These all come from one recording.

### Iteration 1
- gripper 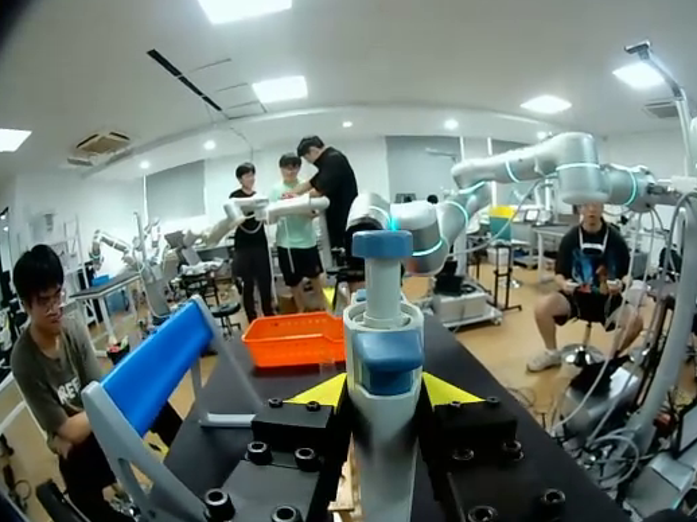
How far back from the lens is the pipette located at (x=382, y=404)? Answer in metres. 0.08
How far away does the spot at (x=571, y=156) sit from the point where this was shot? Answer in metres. 0.49

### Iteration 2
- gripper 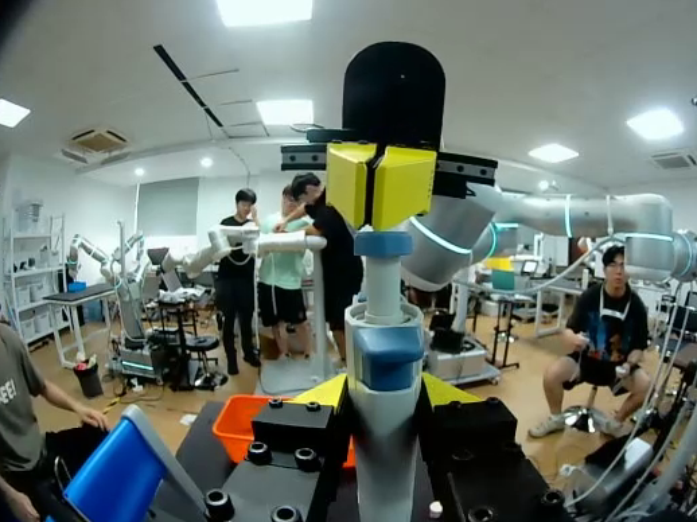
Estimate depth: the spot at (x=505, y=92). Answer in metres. 2.04
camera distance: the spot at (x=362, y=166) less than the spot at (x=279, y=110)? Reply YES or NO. YES
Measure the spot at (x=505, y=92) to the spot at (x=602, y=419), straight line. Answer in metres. 2.89

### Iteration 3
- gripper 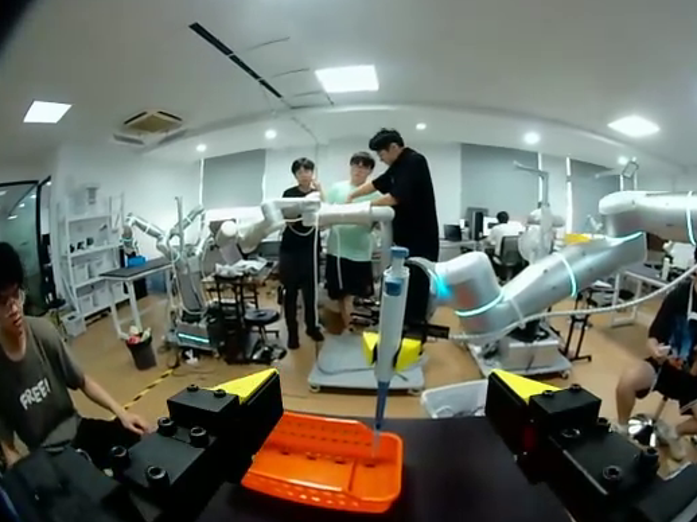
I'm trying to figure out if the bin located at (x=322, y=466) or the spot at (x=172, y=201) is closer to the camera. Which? bin located at (x=322, y=466)
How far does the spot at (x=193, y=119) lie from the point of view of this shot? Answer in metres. 3.20
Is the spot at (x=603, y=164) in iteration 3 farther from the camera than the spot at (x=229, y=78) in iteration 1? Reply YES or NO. YES

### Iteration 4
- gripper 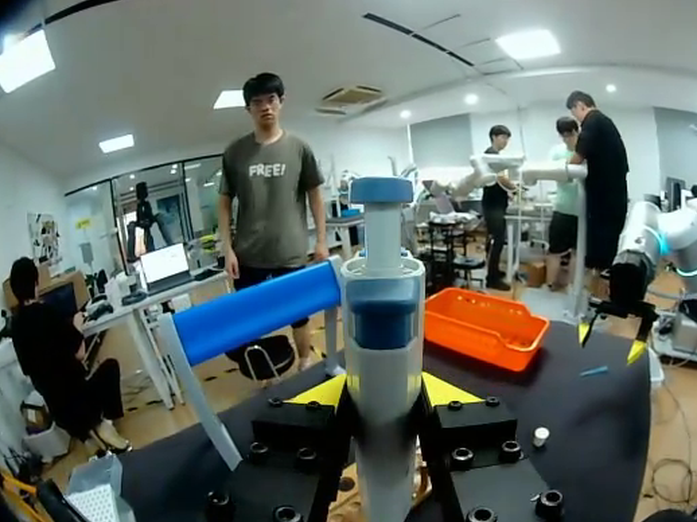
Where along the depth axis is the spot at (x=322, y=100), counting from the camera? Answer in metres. 3.94
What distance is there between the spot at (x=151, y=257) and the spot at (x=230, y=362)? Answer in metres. 1.02
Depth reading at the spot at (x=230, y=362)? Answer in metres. 2.06
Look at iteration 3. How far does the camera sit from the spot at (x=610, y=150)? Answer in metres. 3.02
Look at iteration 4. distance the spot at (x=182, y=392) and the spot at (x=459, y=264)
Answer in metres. 2.55
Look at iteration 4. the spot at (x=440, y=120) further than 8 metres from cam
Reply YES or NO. NO
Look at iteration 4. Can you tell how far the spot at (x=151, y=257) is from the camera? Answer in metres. 1.67
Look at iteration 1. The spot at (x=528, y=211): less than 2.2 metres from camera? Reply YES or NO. NO
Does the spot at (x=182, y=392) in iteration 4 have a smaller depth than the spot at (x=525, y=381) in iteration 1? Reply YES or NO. NO
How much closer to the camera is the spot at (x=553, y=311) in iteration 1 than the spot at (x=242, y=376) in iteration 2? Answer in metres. 0.97
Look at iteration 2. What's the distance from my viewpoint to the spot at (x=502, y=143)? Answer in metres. 3.35
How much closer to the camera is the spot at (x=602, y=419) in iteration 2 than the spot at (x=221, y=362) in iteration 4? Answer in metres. 0.93
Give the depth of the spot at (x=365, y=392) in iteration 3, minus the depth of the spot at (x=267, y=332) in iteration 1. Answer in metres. 1.02
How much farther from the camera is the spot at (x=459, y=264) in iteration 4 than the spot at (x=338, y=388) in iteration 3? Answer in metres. 0.57
